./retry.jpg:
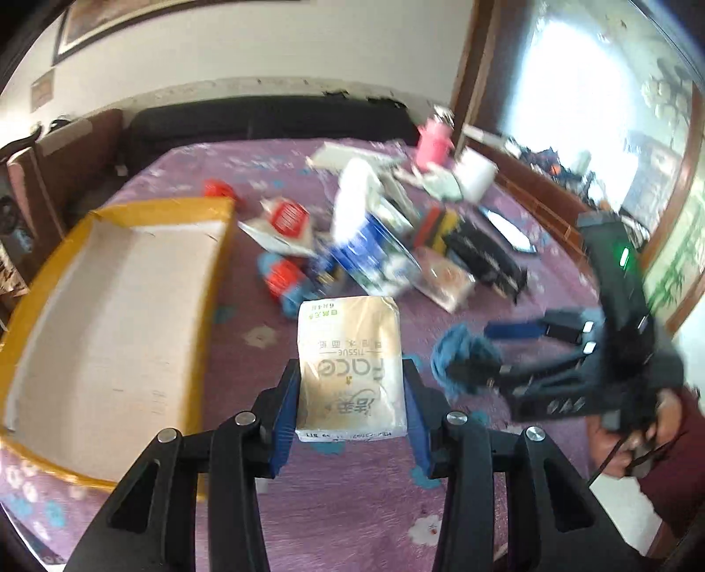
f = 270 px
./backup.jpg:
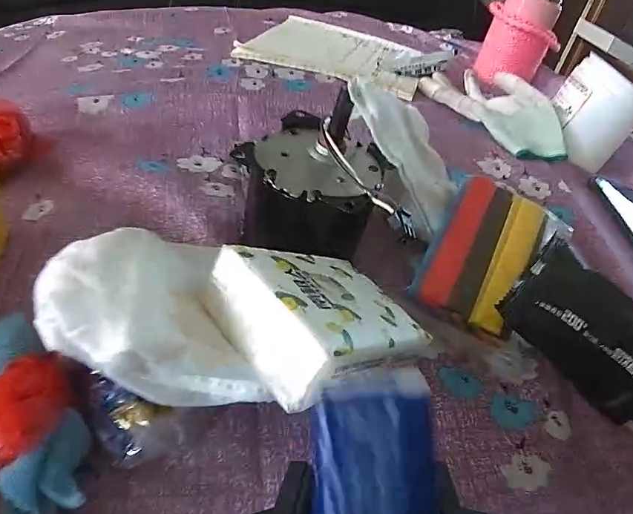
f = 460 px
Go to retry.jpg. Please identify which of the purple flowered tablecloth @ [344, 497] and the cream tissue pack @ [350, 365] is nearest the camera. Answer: The cream tissue pack
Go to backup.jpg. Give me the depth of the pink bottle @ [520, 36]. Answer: 48.5 cm
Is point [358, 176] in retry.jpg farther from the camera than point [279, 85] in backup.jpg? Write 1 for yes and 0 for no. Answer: 0
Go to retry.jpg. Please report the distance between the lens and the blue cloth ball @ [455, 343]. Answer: 18.6 cm
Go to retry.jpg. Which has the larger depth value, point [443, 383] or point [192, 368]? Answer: Point [443, 383]
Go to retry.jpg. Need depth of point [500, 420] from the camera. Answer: 18.8 cm
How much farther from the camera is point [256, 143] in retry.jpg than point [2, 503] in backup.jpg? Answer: 54.3 cm
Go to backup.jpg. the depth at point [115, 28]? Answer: 49.5 cm
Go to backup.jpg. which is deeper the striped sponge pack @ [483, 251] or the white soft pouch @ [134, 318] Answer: The striped sponge pack
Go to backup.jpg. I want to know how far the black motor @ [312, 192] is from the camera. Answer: 18.1 cm
